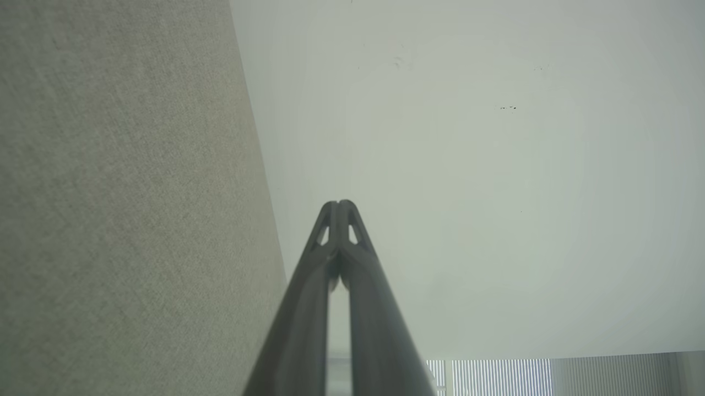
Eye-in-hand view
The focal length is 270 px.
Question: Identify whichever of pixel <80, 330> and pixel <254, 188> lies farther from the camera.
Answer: pixel <254, 188>

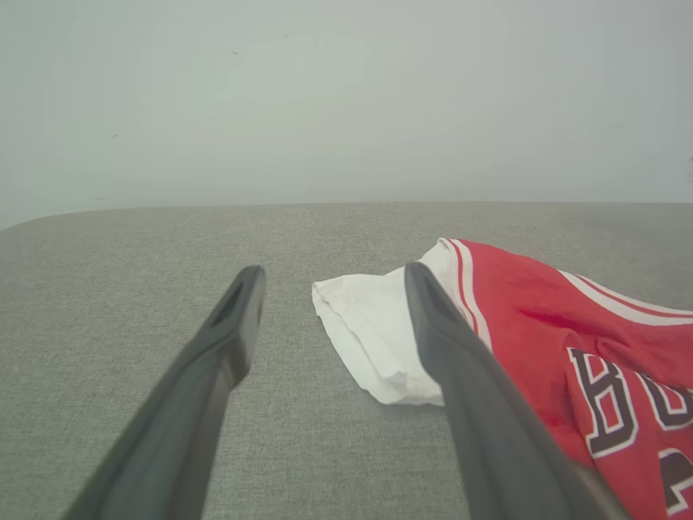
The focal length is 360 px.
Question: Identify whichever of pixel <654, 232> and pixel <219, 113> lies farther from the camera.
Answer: pixel <219, 113>

